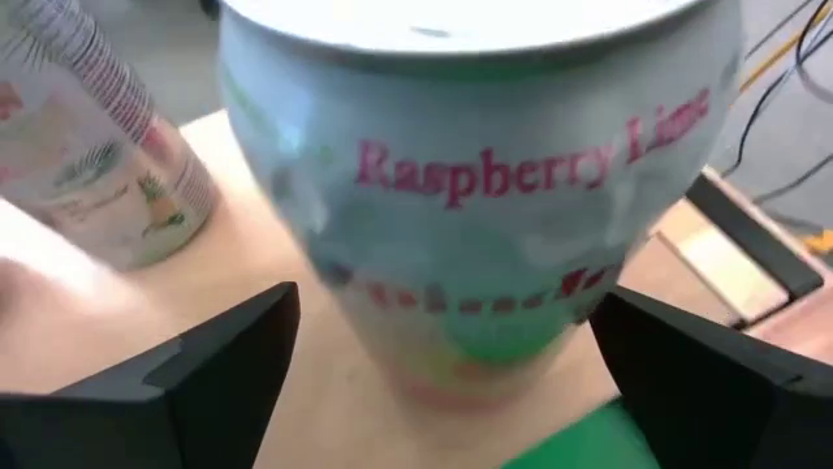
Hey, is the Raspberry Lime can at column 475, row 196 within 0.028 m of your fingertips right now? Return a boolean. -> False
